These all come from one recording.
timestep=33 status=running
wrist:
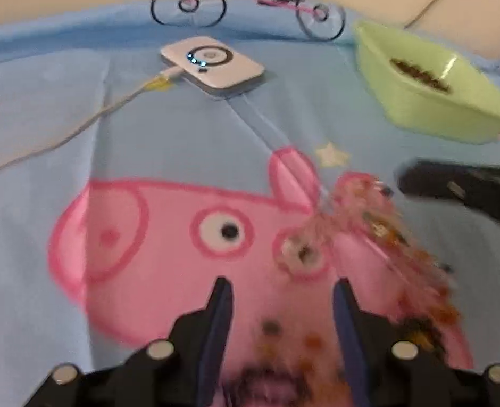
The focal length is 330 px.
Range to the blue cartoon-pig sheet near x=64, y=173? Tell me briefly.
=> Maybe 18.7 centimetres.
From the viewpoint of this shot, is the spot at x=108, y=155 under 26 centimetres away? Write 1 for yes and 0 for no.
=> 1
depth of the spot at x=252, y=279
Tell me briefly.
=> About 16.3 centimetres.
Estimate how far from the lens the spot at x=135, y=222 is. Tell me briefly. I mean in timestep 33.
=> Estimated at 17.4 centimetres.
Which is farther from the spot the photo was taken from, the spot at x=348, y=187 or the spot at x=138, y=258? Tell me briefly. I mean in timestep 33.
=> The spot at x=348, y=187 is deeper.
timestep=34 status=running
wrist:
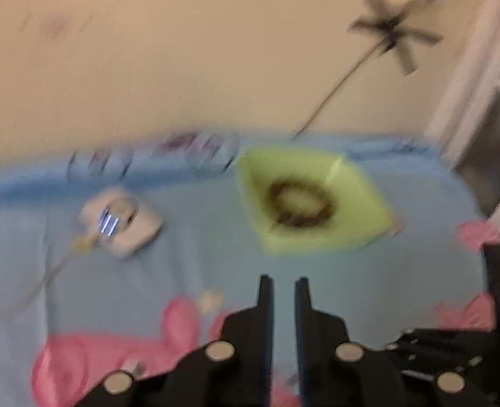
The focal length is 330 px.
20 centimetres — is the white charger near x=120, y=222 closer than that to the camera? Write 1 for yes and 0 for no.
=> 0
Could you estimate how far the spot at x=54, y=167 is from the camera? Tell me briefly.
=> Approximately 36.2 centimetres.
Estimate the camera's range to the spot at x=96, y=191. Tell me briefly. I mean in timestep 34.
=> Somewhere near 38.9 centimetres.
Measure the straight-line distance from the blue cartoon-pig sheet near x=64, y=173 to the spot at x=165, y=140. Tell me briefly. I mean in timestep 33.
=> I get 7.3 centimetres.
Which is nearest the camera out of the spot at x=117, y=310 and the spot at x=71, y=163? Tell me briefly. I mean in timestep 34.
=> It's the spot at x=117, y=310.
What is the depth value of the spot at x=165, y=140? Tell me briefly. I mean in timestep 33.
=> Looks like 21.7 centimetres.
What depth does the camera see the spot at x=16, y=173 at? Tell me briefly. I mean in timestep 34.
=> Its depth is about 34.3 centimetres.
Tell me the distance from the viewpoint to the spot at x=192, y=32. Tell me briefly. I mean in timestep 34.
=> I'd say 36.4 centimetres.
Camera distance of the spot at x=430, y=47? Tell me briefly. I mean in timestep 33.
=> It's about 34.5 centimetres away.
